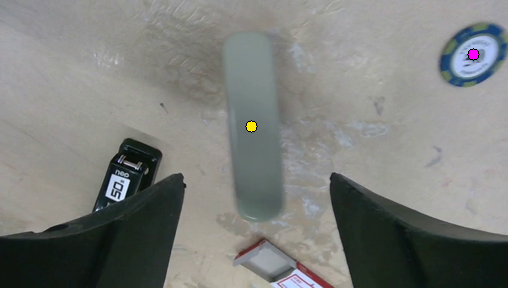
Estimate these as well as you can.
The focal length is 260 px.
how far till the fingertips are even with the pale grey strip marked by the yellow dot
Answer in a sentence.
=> Along where the gripper points, the separation between its tips and the pale grey strip marked by the yellow dot is 0.8in.
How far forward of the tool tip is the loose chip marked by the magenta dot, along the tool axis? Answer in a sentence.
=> Counting only the direction the gripper points, the loose chip marked by the magenta dot is ahead of the jaw tips by 3.0in.
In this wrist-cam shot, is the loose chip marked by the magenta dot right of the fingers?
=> yep
